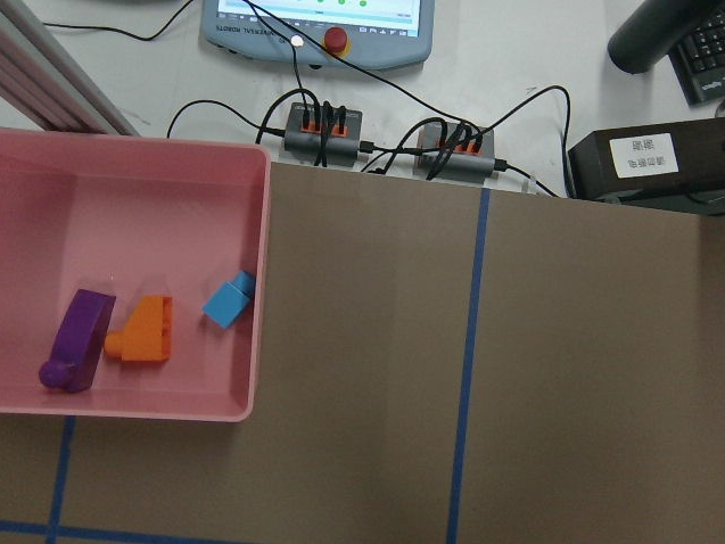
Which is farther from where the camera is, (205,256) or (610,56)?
(610,56)

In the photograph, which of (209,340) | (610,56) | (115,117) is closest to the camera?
(115,117)

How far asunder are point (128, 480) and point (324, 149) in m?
0.403

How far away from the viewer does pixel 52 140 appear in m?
0.466

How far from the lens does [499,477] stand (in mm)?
547

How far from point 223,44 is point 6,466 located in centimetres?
53.7

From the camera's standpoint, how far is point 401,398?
550mm

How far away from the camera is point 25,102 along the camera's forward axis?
0.420 metres

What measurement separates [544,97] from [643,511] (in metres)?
0.525

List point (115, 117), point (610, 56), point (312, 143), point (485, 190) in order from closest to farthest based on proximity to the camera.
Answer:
1. point (115, 117)
2. point (485, 190)
3. point (312, 143)
4. point (610, 56)

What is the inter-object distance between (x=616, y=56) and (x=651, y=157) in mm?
181

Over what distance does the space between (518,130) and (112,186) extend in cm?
51.3

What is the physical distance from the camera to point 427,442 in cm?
54.6

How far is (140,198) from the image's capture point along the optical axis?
1.819ft

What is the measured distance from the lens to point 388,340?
21.94 inches

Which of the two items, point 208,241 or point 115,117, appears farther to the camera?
point 208,241

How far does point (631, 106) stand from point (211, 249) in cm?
59.9

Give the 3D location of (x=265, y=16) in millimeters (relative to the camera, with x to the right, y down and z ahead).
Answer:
(-125, -331, 680)

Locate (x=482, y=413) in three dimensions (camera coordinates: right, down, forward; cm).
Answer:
(12.6, 14.9, 55.4)

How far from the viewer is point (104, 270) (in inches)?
21.37

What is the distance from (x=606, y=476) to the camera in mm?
554

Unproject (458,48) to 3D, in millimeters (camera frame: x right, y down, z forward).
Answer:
(132, -310, 727)
